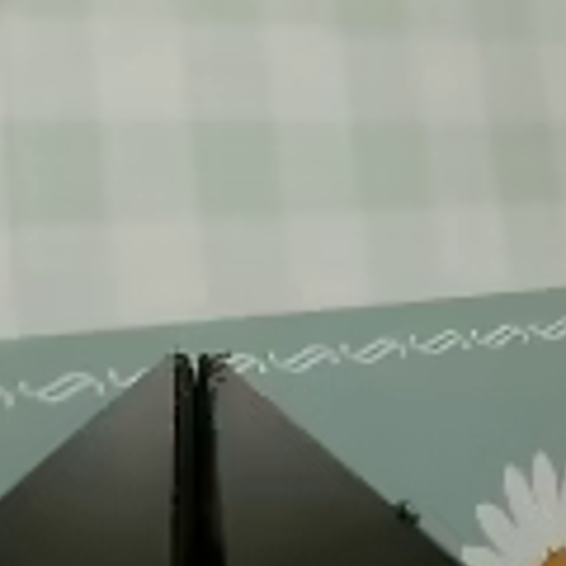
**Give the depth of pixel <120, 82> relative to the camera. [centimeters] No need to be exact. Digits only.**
43

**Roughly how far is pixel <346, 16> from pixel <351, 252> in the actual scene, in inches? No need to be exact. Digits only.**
4

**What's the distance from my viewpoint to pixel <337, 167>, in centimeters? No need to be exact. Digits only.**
48

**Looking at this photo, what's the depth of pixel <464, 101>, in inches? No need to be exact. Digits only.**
20

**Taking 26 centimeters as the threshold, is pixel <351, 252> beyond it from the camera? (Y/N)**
Y

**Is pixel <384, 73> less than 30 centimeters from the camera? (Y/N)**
N

